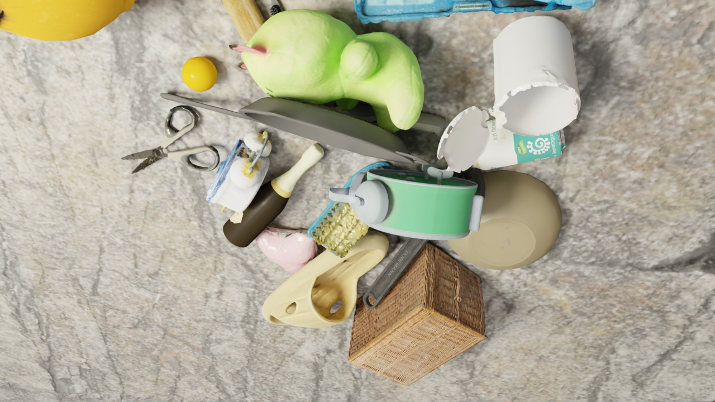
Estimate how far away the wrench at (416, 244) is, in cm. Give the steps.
Edge pixels: (481, 171), (363, 296)
Real span across the line of sight ≈ 22.7 cm
Span in the image = √((481 - 363)² + (296 - 171)²) = 172 px
Focal length ≈ 510 px
Depth = focal length × real span / span in the image = 510 × 22.7 / 172 = 67.3 cm
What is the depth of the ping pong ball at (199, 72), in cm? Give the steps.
Edge pixels: (181, 74), (217, 74)
Real span across the line of sight ≈ 4.2 cm
Span in the image = 217 - 181 = 36 px
Depth = focal length × real span / span in the image = 510 × 4.2 / 36 = 59.5 cm
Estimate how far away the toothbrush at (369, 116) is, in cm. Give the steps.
Edge pixels: (318, 105), (445, 129)
Real span across the line of sight ≈ 15.2 cm
Span in the image = √((445 - 318)² + (129 - 105)²) = 129 px
Depth = focal length × real span / span in the image = 510 × 15.2 / 129 = 60.1 cm
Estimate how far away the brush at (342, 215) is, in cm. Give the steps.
Edge pixels: (390, 163), (322, 246)
Real span across the line of sight ≈ 13.9 cm
Span in the image = √((390 - 322)² + (246 - 163)²) = 107 px
Depth = focal length × real span / span in the image = 510 × 13.9 / 107 = 66.3 cm
